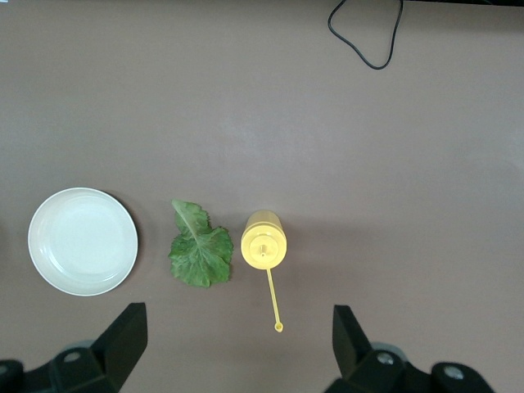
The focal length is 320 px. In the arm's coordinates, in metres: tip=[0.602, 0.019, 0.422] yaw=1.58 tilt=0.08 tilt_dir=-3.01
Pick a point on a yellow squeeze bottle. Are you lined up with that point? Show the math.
Yellow squeeze bottle: pixel (264, 243)
Spot straight below the gripper: (255, 235)
Gap right in the image: about 0.012 m
Gap up in the image: about -0.009 m
Image right, in the arm's axes = (cos(yaw), sin(yaw)) = (cos(1.58), sin(1.58)) = (-0.009, 1.000)
Image up, in the arm's axes = (-sin(yaw), cos(yaw)) = (-1.000, -0.009)
Move = gap right * image right + gap up * image up = 0.012 * (-0.009, 1.000) + (-0.009) * (-1.000, -0.009) = (0.009, 0.012) m
Goal = tip + move = (0.602, 0.019) + (0.009, 0.012) = (0.611, 0.031) m
Length of the move = sqrt(0.009^2 + 0.012^2) = 0.015 m
Lined up (within 0.02 m)? 0.015 < 0.02, so yes
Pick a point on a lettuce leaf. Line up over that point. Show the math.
Lettuce leaf: pixel (201, 254)
Spot straight below the gripper: (255, 235)
Gap right in the image: about -0.104 m
Gap up in the image: about -0.057 m
Image right, in the arm's axes = (cos(yaw), sin(yaw)) = (cos(1.58), sin(1.58)) = (-0.009, 1.000)
Image up, in the arm's axes = (-sin(yaw), cos(yaw)) = (-1.000, -0.009)
Move = gap right * image right + gap up * image up = -0.104 * (-0.009, 1.000) + (-0.057) * (-1.000, -0.009) = (0.058, -0.103) m
Goal = tip + move = (0.602, 0.019) + (0.058, -0.103) = (0.660, -0.084) m
Length of the move = sqrt(0.058^2 + (-0.103)^2) = 0.118 m
Lined up before the move (within 0.02 m)? 0.118 >= 0.02, so no
